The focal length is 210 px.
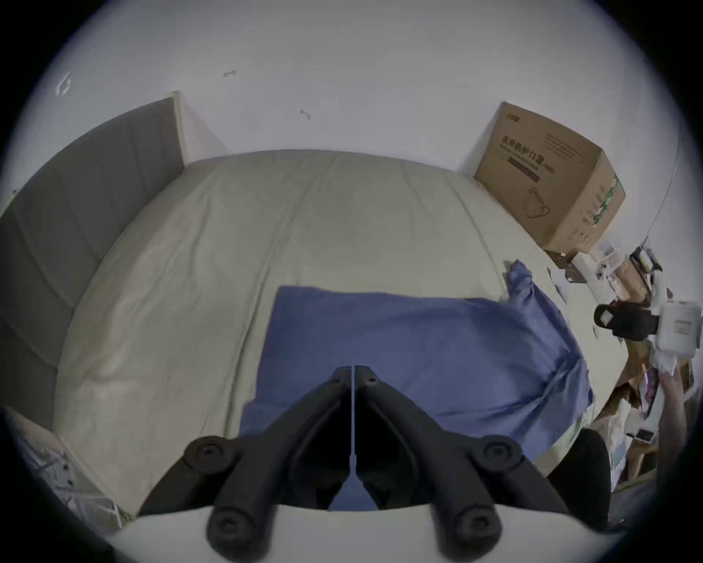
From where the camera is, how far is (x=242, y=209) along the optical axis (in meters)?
0.442

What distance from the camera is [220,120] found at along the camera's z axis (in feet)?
1.974

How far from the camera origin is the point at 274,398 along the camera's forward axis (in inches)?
8.36

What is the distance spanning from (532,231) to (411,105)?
0.740 metres

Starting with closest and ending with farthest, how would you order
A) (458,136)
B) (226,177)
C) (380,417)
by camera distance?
(380,417), (226,177), (458,136)

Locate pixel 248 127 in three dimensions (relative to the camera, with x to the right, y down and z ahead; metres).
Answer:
(-0.450, -0.672, 0.667)

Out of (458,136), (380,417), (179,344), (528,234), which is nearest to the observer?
(380,417)

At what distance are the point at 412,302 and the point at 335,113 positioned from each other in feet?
2.754

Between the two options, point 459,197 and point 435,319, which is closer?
point 435,319

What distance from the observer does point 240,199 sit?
1.541 feet

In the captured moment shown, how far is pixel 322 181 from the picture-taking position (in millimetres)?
573

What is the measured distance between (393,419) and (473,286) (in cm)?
39.2

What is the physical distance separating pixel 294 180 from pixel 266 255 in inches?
12.96

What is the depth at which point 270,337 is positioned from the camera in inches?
10.35

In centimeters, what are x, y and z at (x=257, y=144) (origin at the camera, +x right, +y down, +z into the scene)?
(-42.3, -61.8, 73.6)

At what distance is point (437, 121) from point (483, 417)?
108.3 cm

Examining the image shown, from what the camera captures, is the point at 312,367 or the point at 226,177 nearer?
the point at 312,367

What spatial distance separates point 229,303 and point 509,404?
1.491 feet

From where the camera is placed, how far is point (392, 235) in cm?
44.0

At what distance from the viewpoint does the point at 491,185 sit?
2.752 ft

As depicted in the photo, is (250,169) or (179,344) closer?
(179,344)

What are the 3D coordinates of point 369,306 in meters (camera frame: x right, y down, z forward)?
(0.027, 0.036, 0.314)

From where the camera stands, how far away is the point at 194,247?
34.8 cm
